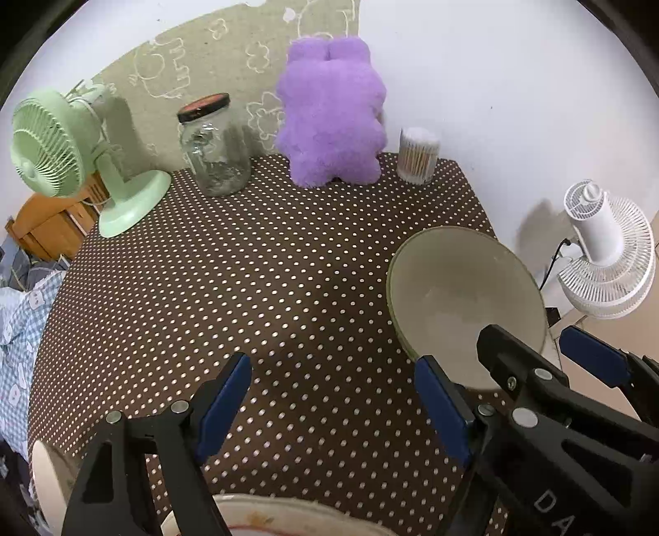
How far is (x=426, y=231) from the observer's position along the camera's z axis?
0.586 ft

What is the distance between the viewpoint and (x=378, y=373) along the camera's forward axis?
0.191 meters

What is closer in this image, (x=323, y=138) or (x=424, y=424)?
(x=424, y=424)

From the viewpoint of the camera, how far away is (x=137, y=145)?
0.330 m

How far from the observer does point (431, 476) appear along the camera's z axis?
0.465 feet

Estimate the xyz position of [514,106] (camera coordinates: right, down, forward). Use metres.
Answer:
(0.309, -0.306, 0.259)

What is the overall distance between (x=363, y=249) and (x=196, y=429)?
226mm

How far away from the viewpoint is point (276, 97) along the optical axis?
30.2 centimetres

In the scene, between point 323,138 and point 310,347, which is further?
point 323,138

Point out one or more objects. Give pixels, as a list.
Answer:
- pale plate (271, 516)

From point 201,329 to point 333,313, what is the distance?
0.126m

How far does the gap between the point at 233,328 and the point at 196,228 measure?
161 millimetres

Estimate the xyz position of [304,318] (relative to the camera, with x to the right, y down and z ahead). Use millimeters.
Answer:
(-24, 28, 220)

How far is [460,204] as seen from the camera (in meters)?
0.298

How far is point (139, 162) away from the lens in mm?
363

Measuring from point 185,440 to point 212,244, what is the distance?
0.838 feet

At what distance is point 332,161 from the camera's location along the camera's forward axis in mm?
279
